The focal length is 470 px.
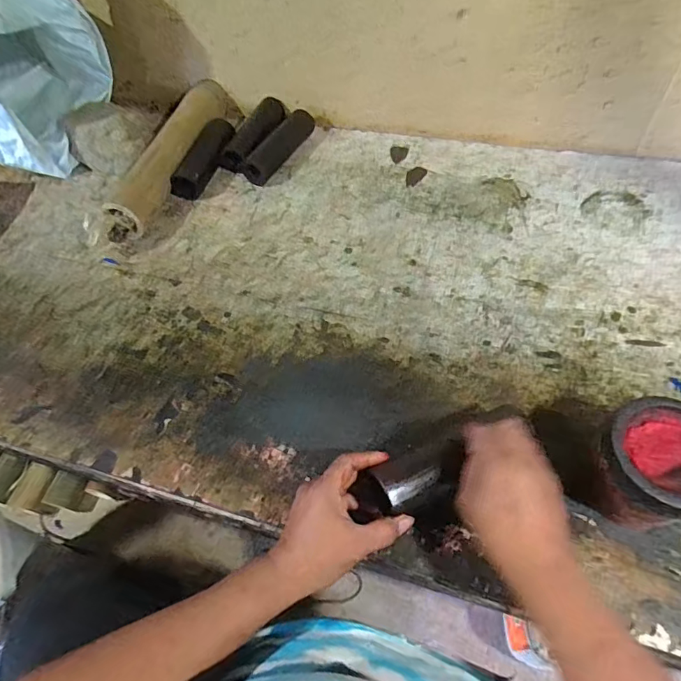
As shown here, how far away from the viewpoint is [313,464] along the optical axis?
545 mm

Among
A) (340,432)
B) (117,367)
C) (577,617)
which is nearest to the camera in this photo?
(577,617)

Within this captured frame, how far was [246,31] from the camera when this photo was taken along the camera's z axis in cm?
83.2

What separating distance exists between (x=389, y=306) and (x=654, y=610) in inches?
16.98

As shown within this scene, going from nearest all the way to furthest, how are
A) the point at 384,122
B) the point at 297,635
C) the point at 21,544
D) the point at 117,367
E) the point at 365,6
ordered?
the point at 297,635, the point at 117,367, the point at 21,544, the point at 365,6, the point at 384,122

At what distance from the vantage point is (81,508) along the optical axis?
107.2cm

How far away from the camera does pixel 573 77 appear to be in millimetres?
755

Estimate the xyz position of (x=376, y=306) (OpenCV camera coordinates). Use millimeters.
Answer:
(51, -48, 667)

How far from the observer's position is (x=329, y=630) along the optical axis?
42.9cm

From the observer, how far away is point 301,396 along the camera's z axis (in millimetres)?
591

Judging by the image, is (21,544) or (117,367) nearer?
(117,367)

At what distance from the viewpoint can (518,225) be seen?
0.75 meters

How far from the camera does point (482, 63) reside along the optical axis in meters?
0.77

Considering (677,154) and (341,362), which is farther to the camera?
(677,154)

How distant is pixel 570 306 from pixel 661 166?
37.6 centimetres

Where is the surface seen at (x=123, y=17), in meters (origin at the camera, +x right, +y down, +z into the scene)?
(-0.430, -0.640, 0.902)

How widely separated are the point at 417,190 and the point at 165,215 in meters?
0.44

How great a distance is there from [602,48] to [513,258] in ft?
1.16

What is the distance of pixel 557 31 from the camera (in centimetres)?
70.6

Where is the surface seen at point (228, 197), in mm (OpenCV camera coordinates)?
(-203, -258, 833)

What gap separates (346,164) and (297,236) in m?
0.20

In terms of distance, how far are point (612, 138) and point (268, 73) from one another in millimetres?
634

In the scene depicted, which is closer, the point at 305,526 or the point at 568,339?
the point at 305,526
